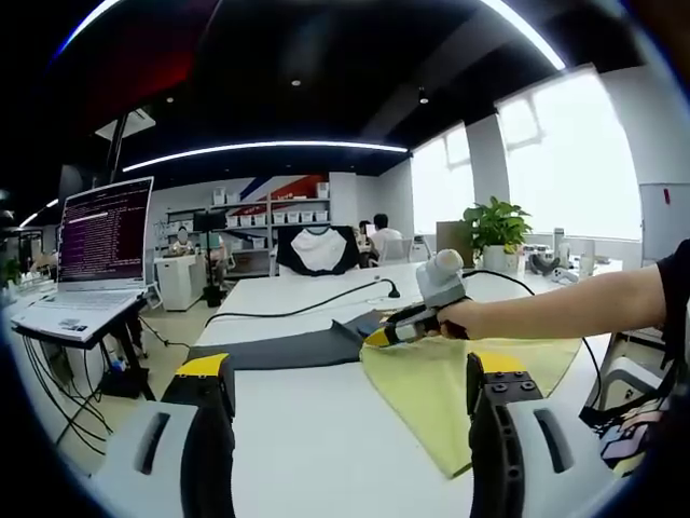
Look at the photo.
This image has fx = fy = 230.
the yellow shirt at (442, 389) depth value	9.5 in
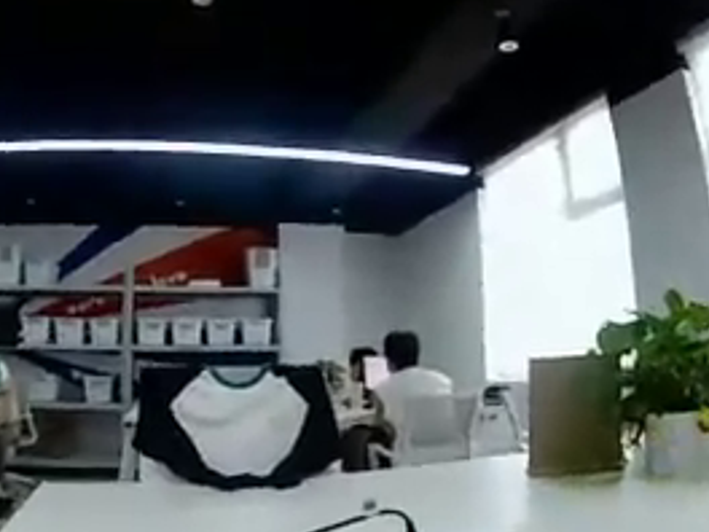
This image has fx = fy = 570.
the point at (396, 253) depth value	241.1 in
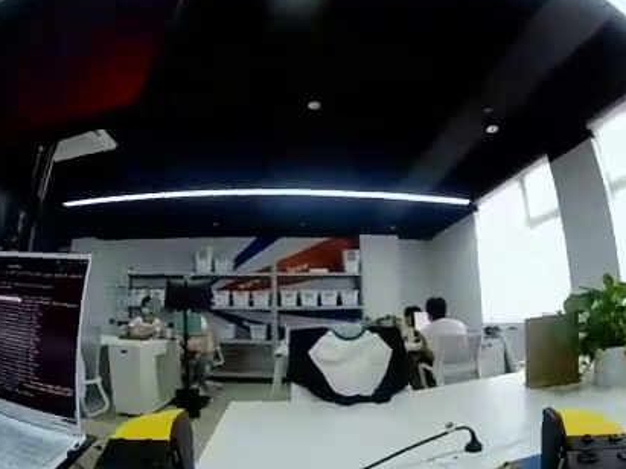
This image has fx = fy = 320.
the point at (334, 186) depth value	166.5 in
